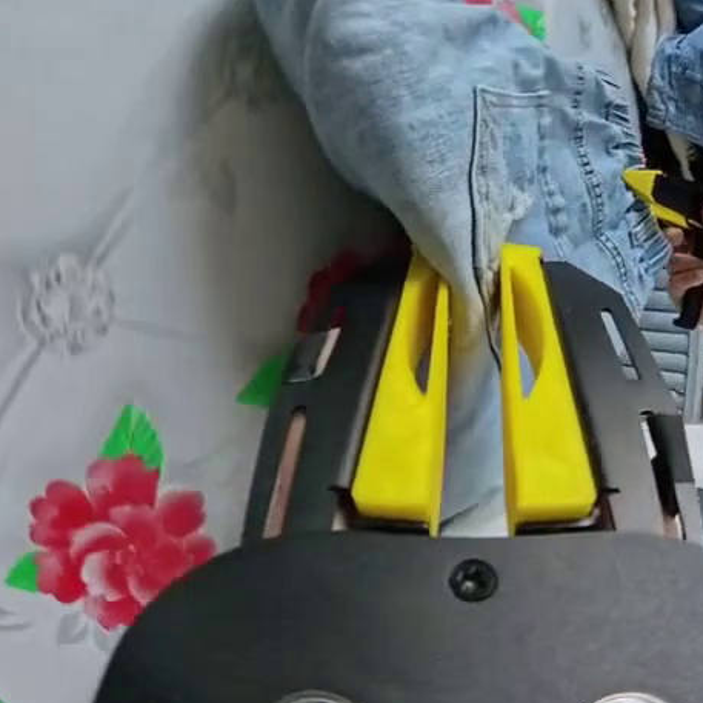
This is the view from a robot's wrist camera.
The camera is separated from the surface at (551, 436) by 2.7 inches.
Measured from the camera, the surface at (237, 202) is 6.0 inches away.
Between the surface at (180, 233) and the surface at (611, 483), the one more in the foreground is the surface at (611, 483).
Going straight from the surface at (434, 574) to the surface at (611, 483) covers 1.3 inches.
